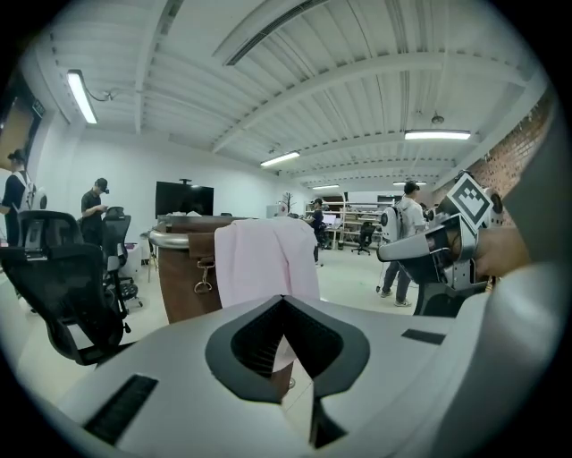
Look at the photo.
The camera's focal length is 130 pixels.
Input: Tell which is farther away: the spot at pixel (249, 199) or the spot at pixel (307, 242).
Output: spot at pixel (249, 199)
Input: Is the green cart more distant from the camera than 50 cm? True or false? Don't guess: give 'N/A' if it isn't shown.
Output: N/A
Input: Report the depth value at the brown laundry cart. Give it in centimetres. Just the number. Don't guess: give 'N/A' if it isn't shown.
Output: 19.9
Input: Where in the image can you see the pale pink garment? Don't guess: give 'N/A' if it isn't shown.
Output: (264, 259)
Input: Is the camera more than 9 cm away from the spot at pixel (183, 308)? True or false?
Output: true
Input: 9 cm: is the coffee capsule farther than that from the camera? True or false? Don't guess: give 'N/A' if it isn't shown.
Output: N/A
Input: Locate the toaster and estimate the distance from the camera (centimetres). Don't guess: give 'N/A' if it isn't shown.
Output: N/A
